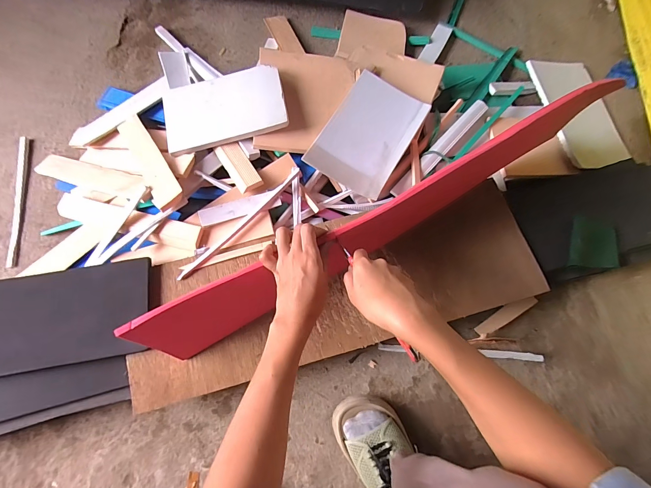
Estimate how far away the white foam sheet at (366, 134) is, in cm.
60.2
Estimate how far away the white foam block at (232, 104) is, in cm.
59.8
